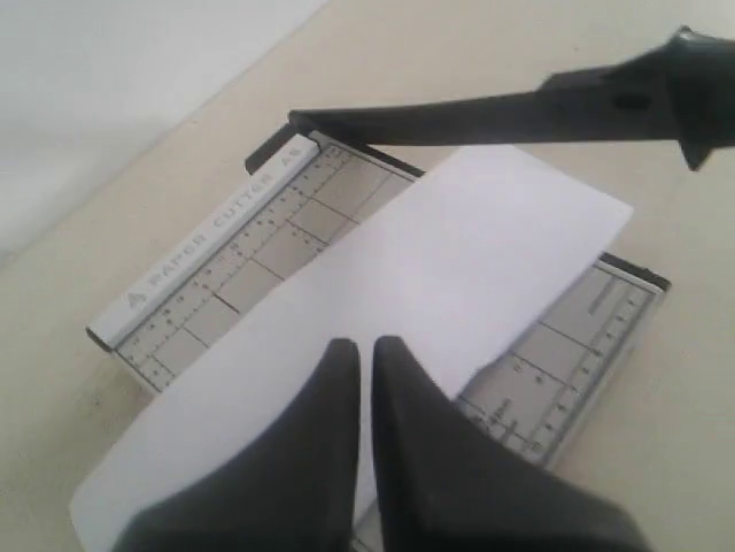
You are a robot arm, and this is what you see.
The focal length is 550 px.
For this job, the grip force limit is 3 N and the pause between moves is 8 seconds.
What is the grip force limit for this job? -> The grip force limit is 3 N.
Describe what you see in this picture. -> A sheet of white paper lies across a paper cutter with a raised black arm on a pale tan surface, with dark gripper fingers at the bottom of the view.
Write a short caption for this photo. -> White paper on a paper cutter
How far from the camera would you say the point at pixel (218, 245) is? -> 316 millimeters
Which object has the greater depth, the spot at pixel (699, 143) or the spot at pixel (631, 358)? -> the spot at pixel (631, 358)
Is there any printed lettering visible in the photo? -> Yes, there is.
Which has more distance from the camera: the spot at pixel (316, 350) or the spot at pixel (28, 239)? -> the spot at pixel (28, 239)
